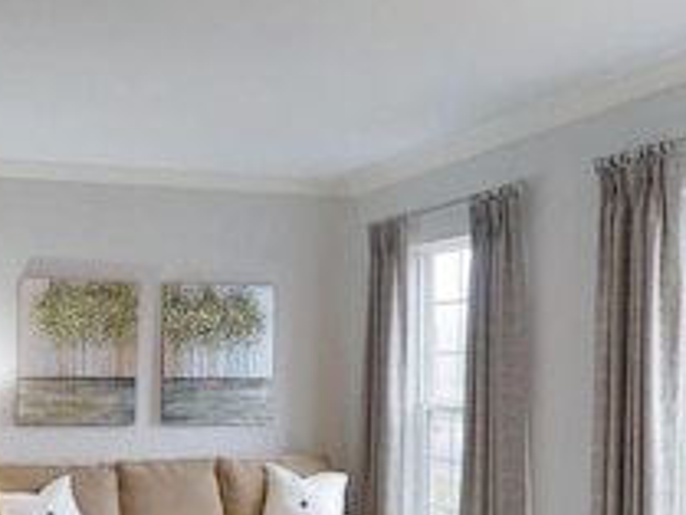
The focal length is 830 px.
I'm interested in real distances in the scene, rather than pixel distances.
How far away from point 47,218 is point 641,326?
3061mm

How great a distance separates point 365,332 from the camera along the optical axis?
538cm

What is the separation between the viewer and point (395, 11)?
10.1 ft

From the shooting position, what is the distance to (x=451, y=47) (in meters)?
3.48

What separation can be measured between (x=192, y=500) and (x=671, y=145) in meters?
2.87

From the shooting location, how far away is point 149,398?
16.2 feet

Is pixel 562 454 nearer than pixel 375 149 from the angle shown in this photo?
Yes

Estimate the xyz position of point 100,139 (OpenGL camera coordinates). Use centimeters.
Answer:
(-130, 63, -432)

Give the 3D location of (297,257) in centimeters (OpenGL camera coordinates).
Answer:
(-35, -1, -555)

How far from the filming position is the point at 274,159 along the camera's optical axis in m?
5.03

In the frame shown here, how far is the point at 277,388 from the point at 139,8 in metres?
3.10

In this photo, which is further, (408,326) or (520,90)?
(408,326)

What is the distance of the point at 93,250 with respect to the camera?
15.9 ft

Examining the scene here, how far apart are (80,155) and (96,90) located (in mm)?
1160

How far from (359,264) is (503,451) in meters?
1.67

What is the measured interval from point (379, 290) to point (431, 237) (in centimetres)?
47

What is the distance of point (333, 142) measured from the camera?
4.75 meters

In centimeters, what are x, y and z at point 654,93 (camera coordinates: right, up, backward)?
(114, 62, -387)

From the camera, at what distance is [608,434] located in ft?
12.2

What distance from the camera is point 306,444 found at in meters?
5.49

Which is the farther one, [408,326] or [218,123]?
[408,326]
